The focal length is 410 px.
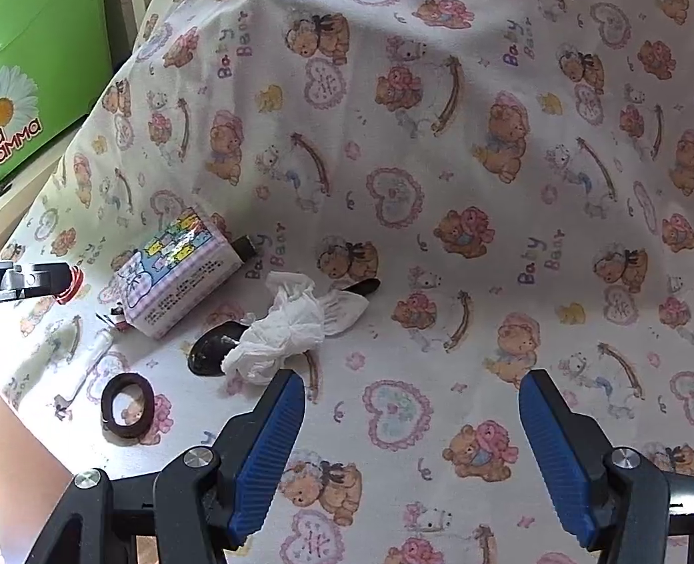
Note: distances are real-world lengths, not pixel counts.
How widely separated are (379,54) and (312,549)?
22.9cm

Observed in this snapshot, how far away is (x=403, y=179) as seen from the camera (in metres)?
0.219

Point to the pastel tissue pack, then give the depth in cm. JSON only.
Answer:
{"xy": [173, 280], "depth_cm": 21.3}

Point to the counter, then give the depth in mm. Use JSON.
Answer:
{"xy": [547, 235], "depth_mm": 207}

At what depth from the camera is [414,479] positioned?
0.161 meters

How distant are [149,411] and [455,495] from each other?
0.155 metres

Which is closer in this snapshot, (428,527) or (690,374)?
(428,527)

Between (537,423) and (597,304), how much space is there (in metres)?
0.155

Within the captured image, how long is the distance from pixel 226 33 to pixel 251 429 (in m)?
0.214

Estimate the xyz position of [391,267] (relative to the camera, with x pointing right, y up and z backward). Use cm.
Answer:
(2.6, 0.8, -24.0)

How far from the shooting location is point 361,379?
0.200 metres

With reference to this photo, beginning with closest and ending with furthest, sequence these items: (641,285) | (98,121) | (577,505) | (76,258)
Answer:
(577,505), (641,285), (98,121), (76,258)

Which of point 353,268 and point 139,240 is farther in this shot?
point 139,240

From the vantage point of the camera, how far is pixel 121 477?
0.552 ft

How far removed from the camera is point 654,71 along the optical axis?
0.198 metres

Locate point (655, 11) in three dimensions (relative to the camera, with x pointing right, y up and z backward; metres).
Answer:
(0.211, 0.197, -0.181)

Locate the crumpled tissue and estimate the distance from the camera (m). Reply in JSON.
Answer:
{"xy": [287, 327], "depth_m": 0.200}

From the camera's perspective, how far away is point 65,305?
257 mm

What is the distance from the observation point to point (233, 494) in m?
0.071

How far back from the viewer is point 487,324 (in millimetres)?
214

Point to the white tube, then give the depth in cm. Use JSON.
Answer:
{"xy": [92, 365], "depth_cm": 21.7}

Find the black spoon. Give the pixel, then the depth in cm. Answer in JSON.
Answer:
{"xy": [211, 349], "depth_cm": 21.5}

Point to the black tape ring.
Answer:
(126, 408)
